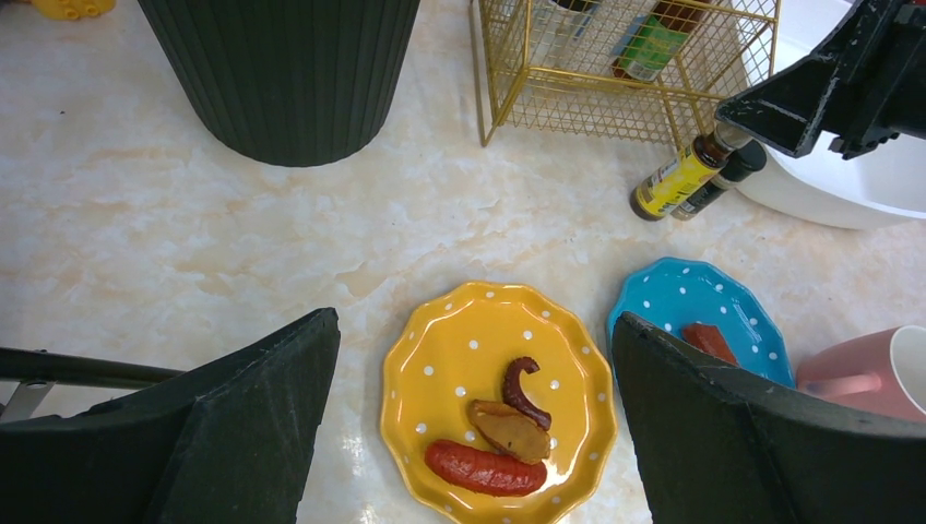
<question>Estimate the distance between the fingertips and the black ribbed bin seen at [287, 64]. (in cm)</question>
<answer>25 centimeters</answer>
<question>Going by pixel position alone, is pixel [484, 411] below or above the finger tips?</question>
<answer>Below</answer>
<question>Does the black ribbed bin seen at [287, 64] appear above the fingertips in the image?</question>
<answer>Yes</answer>
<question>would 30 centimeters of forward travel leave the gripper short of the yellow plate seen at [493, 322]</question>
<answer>No</answer>
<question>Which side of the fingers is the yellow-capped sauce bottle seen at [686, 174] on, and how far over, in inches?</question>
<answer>8 inches right</answer>
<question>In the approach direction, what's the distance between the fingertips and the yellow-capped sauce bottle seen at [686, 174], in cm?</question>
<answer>27 centimeters</answer>
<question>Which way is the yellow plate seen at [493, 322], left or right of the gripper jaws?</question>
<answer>Right</answer>
